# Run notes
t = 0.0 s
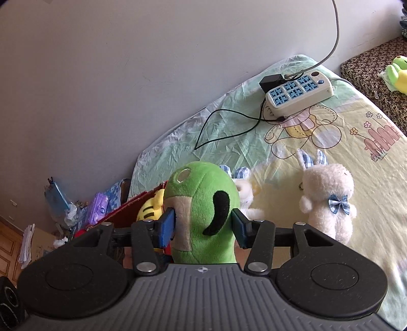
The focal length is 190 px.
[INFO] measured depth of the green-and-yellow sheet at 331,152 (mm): 297
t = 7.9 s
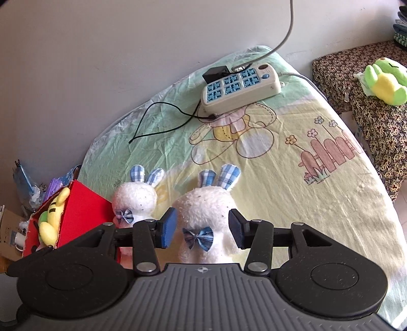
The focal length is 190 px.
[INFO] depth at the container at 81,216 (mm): 267
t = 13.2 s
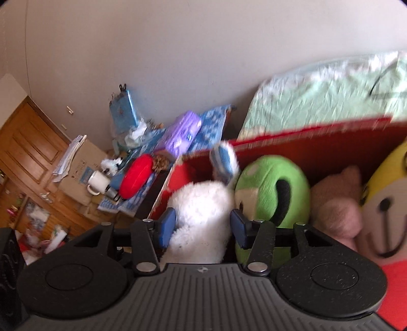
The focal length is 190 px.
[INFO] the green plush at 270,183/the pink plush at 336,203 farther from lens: green plush
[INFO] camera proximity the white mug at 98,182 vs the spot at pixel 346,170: spot at pixel 346,170
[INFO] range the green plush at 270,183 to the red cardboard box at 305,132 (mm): 56
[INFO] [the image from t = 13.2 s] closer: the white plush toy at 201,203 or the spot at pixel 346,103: white plush toy at 201,203
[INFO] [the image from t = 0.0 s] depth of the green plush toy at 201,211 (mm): 127
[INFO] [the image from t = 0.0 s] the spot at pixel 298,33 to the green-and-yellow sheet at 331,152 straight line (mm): 492
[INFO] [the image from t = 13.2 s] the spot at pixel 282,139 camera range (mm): 162
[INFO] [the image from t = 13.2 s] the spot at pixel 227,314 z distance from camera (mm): 37
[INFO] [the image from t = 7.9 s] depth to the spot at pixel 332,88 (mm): 505
